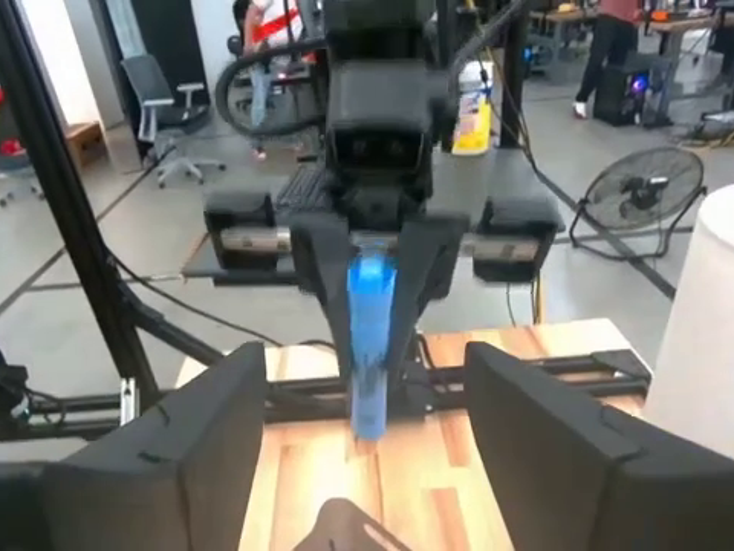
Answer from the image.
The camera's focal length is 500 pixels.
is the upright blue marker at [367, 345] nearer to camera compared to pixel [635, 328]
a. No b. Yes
b.
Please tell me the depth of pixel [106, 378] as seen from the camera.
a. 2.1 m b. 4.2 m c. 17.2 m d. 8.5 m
a.
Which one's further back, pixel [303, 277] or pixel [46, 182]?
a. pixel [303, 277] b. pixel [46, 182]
b.
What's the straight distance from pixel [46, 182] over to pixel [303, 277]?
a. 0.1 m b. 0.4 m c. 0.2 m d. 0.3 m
b.
